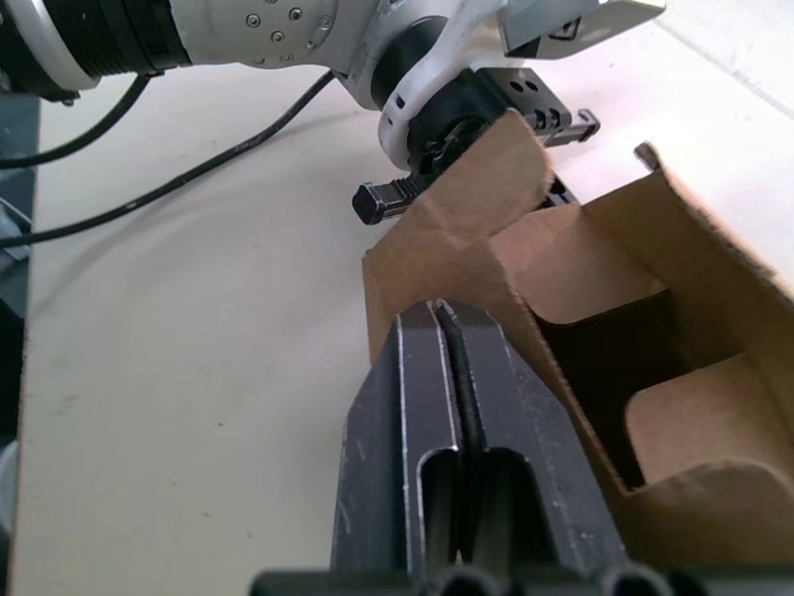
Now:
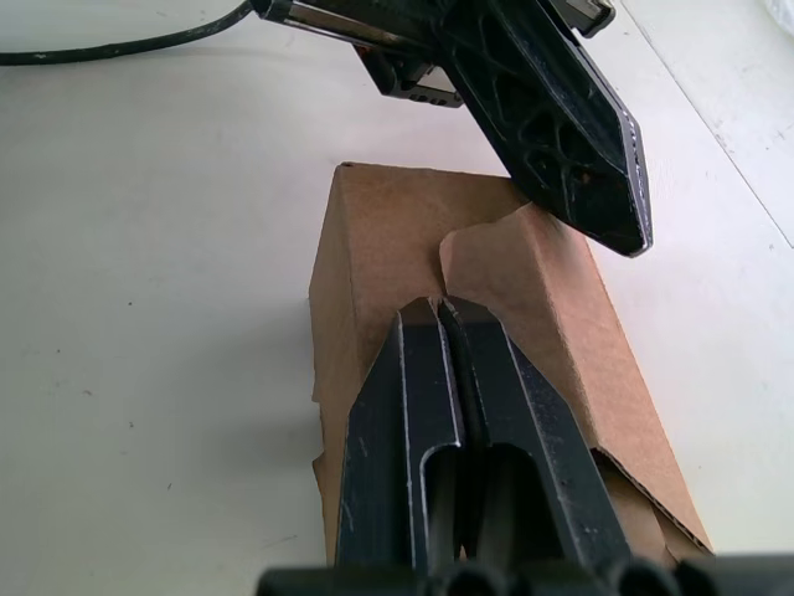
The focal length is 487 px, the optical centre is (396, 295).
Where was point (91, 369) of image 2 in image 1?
[208, 492]
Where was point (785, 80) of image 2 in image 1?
out of view
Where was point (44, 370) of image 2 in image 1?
[171, 504]
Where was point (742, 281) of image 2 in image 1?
out of view
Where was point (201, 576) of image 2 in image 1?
out of view
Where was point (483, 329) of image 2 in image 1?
on the gripper
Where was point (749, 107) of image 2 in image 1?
[764, 25]
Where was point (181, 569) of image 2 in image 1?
out of view
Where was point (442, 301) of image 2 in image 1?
on the gripper
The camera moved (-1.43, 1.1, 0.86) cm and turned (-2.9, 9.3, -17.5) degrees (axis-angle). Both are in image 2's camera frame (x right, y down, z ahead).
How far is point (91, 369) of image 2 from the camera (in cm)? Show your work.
In image 1: (208, 492)
Lens distortion: small
Corrected for the turn = (208, 492) rotated by (2.9, -9.3, 17.5) degrees = (63, 398)
Shift in y = 398 - 369 = 29 px
Pixels from centre = 398 - 295 = 103 px
Depth = (focal length × move down - pixels from centre × move ahead) / shift = (487 × 1.1 - 103 × 0.86) / 29 = (535.7 - 88.58) / 29 = 447.12 / 29 = 15.4 cm
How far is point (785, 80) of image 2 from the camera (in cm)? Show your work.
In image 1: out of view, so can't triangulate
Depth ≈ 33.9 cm
